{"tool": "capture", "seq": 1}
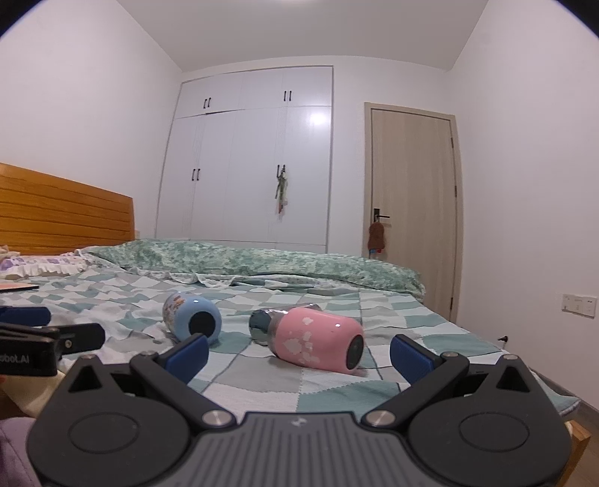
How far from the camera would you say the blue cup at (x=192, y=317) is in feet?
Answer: Approximately 1.3 ft
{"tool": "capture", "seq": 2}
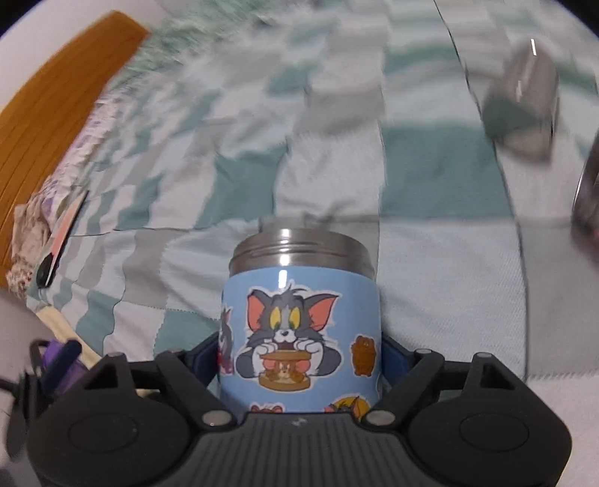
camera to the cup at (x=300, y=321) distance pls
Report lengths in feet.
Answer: Approximately 0.3 ft
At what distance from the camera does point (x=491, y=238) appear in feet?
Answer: Approximately 0.5 ft
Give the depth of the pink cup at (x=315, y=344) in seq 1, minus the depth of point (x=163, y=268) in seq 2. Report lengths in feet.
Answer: 0.3 ft
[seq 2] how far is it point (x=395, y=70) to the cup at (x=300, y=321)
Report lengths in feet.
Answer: Approximately 1.0 ft
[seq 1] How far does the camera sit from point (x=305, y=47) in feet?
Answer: Approximately 7.0 ft
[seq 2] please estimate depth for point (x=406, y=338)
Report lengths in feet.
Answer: Approximately 0.5 ft
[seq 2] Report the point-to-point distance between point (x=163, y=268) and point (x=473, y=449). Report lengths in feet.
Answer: Approximately 0.8 ft
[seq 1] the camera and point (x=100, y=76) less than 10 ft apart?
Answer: Yes
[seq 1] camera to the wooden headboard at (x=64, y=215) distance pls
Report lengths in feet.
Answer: Approximately 4.3 ft
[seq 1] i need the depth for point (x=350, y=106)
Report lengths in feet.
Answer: Approximately 7.4 ft
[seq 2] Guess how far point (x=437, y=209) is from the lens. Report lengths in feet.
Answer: Approximately 0.6 ft
